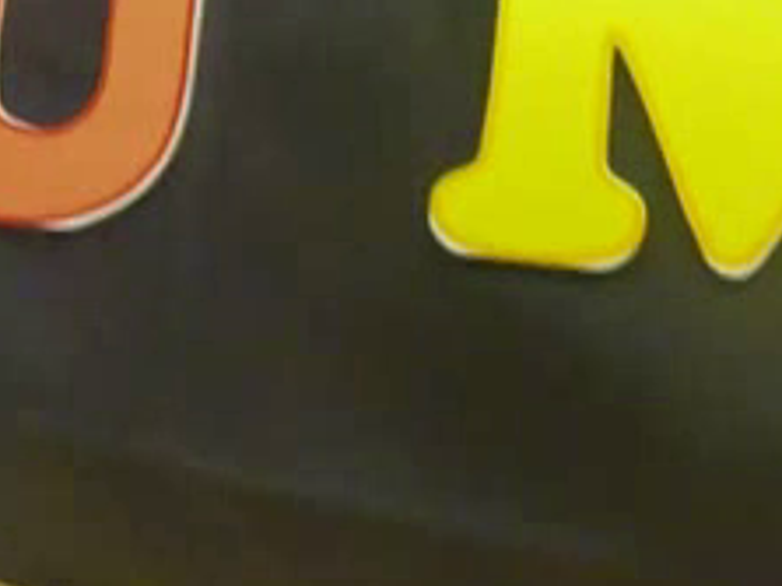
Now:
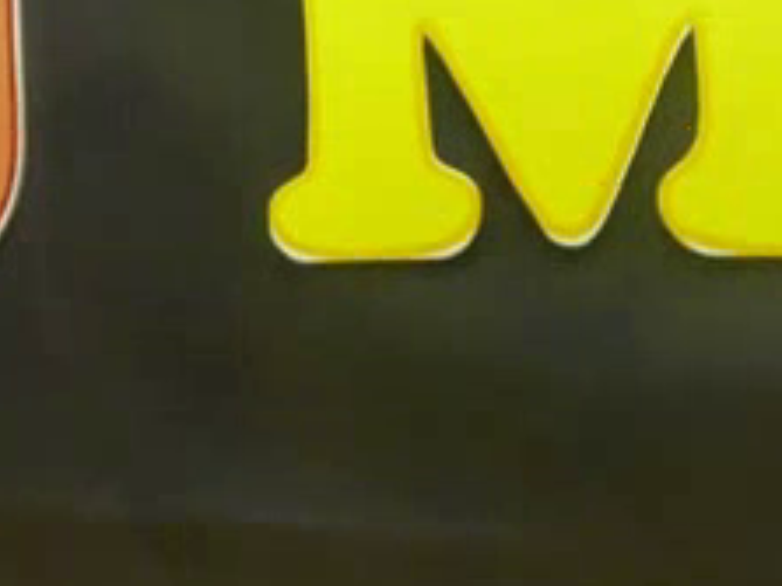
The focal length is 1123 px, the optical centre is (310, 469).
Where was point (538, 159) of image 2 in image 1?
[711, 185]
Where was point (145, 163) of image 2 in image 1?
[311, 133]
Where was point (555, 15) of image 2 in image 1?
[749, 45]
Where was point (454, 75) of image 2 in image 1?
[639, 89]
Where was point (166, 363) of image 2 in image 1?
[301, 336]
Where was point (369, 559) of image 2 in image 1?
[469, 560]
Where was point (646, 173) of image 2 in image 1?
out of view
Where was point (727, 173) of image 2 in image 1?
out of view
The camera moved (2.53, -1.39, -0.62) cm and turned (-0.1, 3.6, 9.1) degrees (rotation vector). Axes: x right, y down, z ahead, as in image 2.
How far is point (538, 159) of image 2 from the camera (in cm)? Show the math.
Match in image 1: (711, 185)
Lens distortion: too large to triangulate
Depth by eye ≈ 53.4 cm
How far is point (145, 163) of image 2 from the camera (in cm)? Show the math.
Match in image 1: (311, 133)
Lens distortion: too large to triangulate
Depth by eye ≈ 61.9 cm
